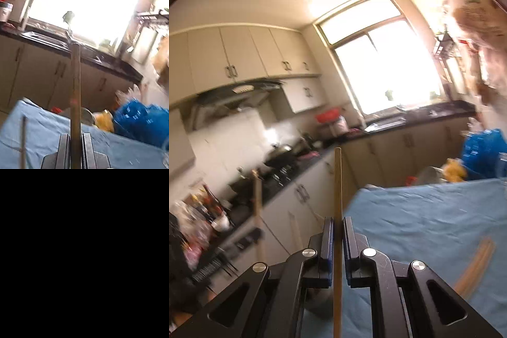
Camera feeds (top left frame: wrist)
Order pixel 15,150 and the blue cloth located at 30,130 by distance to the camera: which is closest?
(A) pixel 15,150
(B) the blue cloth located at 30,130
A
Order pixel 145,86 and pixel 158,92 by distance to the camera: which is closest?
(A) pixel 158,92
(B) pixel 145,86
A
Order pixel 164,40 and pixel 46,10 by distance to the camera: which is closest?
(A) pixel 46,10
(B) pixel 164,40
B
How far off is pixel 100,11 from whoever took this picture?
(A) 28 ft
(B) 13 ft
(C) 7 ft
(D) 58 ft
C
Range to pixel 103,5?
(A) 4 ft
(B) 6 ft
B
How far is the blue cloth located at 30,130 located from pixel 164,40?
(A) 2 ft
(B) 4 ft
B
